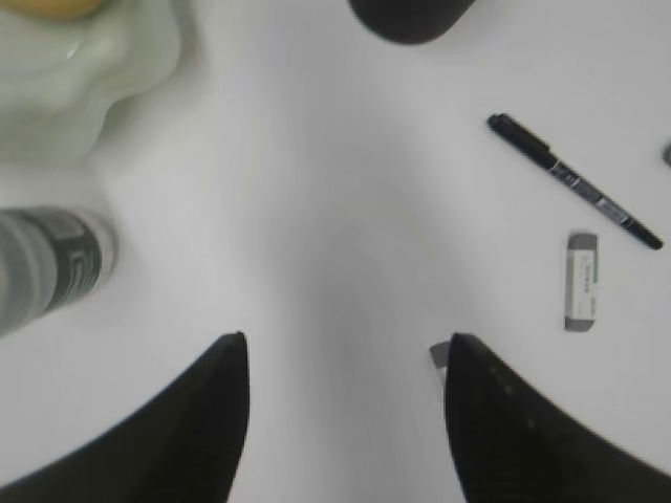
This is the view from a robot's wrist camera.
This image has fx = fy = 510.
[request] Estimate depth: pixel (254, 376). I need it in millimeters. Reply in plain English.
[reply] Pixel (254, 376) appears at a camera distance of 323 millimeters.
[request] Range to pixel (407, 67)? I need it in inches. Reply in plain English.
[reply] Pixel (407, 67) appears at a camera distance of 12.6 inches.
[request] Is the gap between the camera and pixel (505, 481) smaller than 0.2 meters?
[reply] Yes.
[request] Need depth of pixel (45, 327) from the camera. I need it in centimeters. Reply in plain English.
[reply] Pixel (45, 327) is at a depth of 31.1 centimeters.
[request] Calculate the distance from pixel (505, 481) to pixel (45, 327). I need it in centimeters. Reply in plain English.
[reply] A straight line from pixel (505, 481) to pixel (45, 327) would be 30.4 centimeters long.
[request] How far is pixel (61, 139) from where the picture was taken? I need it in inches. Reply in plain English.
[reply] Looking through the camera, pixel (61, 139) is about 11.0 inches away.
